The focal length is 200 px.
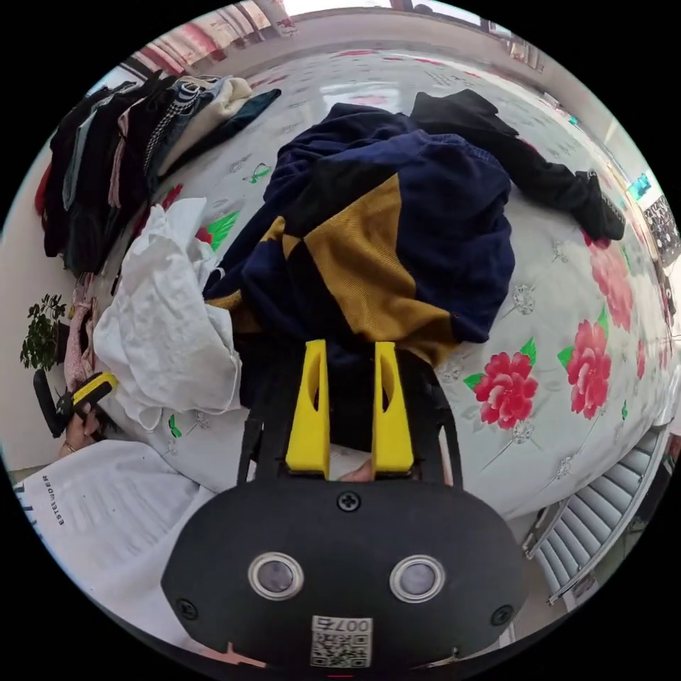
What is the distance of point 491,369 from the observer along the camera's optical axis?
0.624 feet

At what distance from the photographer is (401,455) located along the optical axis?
0.06 meters

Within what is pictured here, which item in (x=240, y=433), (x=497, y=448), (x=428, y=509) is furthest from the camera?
(x=240, y=433)

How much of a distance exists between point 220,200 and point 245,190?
0.06 meters

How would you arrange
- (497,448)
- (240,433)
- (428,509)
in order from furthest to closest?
(240,433) > (497,448) > (428,509)

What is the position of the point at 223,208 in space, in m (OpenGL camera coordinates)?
(-0.212, 0.250, -0.271)

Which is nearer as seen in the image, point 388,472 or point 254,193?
point 388,472

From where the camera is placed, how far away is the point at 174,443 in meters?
0.28

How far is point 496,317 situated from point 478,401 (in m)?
0.10

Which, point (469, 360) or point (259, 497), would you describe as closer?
point (259, 497)

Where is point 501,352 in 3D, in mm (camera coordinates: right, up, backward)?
(189, -6, -188)

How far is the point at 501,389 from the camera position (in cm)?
18.7

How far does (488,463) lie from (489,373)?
0.12m

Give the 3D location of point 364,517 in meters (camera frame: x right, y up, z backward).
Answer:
(0.006, -0.044, -0.040)

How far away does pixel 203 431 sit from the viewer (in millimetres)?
260

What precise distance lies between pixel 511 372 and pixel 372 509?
0.796ft

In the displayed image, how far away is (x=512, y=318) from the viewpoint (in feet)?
0.61

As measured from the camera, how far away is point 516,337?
183 mm

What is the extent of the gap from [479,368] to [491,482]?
15.5cm

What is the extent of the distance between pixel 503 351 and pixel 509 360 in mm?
15

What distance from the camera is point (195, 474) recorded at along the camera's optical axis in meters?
0.27

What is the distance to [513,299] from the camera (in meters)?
0.18
